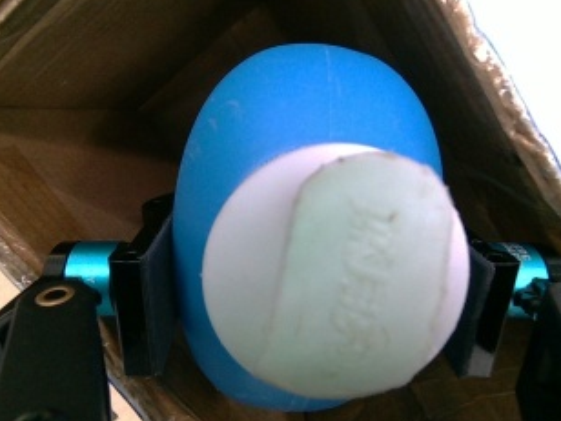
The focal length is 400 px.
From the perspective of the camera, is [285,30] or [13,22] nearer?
[13,22]

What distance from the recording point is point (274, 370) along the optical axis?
6.2cm

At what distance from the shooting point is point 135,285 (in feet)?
0.24

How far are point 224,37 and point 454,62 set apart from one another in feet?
0.56

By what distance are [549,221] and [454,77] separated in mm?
37

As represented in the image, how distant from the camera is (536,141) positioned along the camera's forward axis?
76 millimetres

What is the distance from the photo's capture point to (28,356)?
5.6 cm

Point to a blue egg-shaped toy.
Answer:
(303, 214)

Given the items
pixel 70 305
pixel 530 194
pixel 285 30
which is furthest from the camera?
pixel 285 30

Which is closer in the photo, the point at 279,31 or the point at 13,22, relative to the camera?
the point at 13,22

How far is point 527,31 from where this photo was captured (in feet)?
0.73

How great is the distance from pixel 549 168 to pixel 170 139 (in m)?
0.20

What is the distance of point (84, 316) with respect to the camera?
6.3cm

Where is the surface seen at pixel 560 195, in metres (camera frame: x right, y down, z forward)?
(0.054, -0.003, 0.079)

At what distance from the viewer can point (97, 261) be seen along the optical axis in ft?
0.25

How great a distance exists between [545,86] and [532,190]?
18.6cm

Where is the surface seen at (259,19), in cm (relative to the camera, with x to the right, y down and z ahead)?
(-1.2, -10.6, 22.0)

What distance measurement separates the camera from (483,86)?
7.5cm
